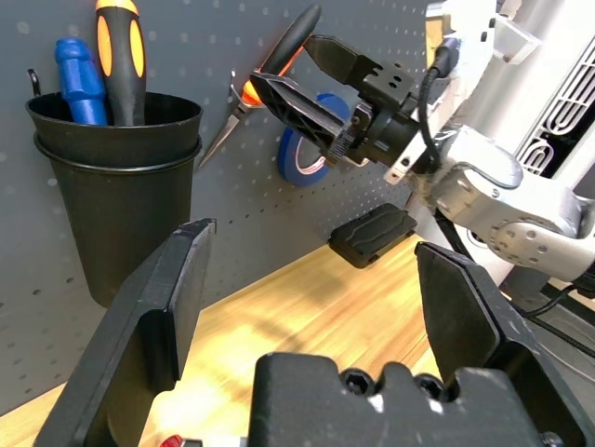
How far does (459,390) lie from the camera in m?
0.062

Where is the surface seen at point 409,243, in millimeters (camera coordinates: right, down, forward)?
(224, 28, 693)

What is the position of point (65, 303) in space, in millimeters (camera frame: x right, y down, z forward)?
(-185, 60, 298)

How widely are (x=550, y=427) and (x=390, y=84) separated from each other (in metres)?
0.242

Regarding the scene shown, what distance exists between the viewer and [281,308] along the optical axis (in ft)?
1.704

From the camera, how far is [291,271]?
0.583m

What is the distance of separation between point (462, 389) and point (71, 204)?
211mm

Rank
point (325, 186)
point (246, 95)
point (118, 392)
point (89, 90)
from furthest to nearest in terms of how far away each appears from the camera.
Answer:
point (325, 186) > point (246, 95) > point (89, 90) > point (118, 392)

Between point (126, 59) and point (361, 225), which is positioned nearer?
point (126, 59)

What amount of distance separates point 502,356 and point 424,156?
222 mm

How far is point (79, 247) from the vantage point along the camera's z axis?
0.222 meters

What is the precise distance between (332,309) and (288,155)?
243 mm

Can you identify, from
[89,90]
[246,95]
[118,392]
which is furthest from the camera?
[246,95]

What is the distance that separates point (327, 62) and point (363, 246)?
362mm

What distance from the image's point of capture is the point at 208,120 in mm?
312

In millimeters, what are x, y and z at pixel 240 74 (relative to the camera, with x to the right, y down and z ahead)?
(-44, -133, 312)

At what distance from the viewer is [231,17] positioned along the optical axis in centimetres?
27.8

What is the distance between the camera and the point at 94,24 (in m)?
0.215

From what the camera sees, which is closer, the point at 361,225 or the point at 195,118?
the point at 195,118

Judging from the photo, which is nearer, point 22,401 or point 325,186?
point 22,401

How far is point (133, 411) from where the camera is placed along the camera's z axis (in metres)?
0.075

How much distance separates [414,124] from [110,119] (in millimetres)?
206

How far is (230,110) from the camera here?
32.3 cm
